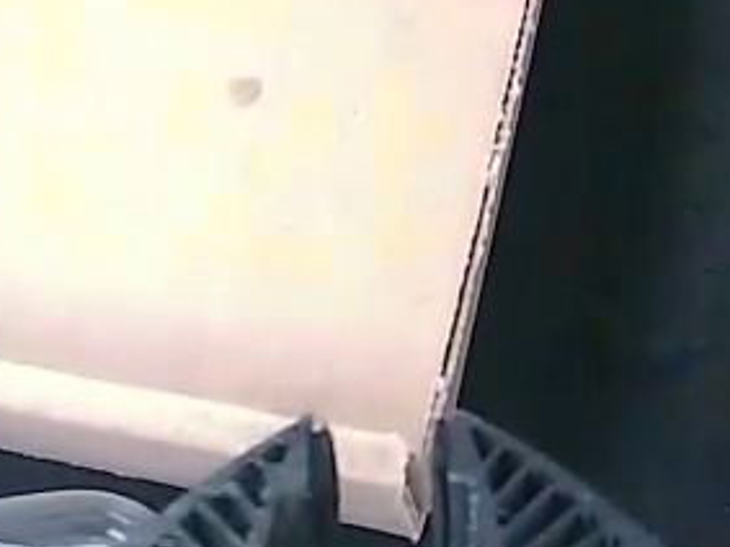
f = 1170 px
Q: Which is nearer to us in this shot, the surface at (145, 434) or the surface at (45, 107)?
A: the surface at (145, 434)
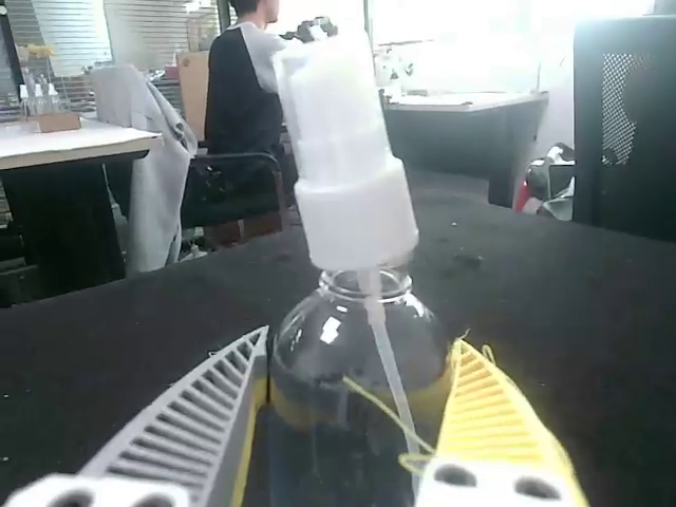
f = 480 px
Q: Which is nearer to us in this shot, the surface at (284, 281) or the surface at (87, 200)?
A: the surface at (284, 281)
